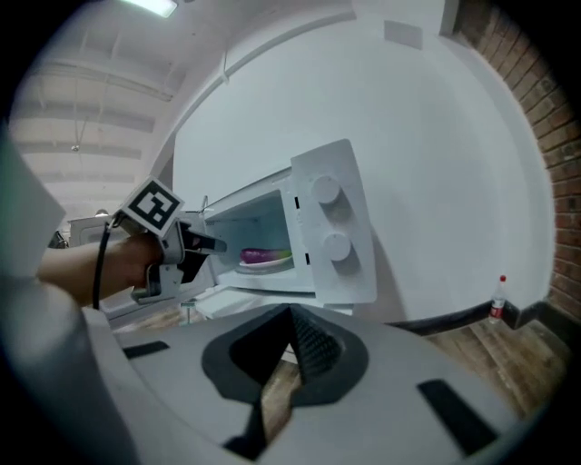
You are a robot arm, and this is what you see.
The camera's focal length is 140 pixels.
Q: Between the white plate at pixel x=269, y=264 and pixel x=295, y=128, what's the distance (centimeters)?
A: 63
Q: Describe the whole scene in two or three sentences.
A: A wide-angle view from a gripper shows an open white microwave with a purple item on a plate inside. On the left, a person's arm reaches in with another gripper that has a black-and-white square marker on it. Behind are a plain white wall, some brickwork on the right and a bottle with a red cap on the floor.
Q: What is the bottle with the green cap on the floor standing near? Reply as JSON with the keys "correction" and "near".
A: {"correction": "The bottle's cap is red, not green", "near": "the brick wall on the right"}
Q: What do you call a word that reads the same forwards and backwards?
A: A word that reads the same both ways is called a palindrome.
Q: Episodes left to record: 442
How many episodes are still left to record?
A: 442 episodes
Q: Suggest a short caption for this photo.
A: Gripper beside an open microwave
